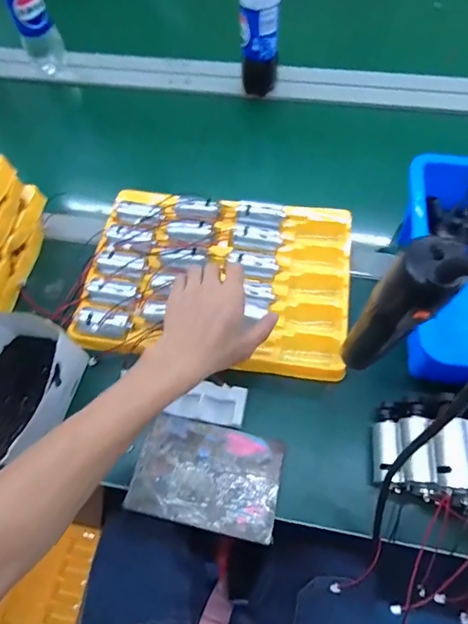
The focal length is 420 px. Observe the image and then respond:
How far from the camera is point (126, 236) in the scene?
0.541 m

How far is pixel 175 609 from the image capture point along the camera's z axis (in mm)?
509

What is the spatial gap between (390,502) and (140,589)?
1.134 feet

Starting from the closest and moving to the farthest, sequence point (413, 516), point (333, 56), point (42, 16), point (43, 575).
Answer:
point (413, 516)
point (42, 16)
point (43, 575)
point (333, 56)

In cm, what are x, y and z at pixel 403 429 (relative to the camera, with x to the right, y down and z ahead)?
(16.6, 11.5, 40.7)

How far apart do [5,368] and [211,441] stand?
9.90 inches

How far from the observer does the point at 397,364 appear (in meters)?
0.488

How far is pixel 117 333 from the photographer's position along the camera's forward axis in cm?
48.5

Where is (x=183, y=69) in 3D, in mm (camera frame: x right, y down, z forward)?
(-96, -457, 781)

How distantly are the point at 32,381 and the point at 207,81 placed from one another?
0.634 meters

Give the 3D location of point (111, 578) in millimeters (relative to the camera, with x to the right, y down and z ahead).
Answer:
(-165, 359, 559)

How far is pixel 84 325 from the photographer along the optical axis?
19.19 inches

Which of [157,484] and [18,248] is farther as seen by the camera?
[18,248]

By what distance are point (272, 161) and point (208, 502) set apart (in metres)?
0.654

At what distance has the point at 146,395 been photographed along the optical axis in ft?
1.094

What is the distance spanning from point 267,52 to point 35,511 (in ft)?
2.205

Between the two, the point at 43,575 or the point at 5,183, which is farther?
the point at 43,575

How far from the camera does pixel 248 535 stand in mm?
400

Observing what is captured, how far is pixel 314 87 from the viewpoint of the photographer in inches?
28.58

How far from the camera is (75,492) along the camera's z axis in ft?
1.034

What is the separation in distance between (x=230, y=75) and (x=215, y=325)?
62.4cm

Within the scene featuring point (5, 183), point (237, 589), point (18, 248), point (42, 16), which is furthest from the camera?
point (42, 16)

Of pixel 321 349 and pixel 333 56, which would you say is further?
pixel 333 56
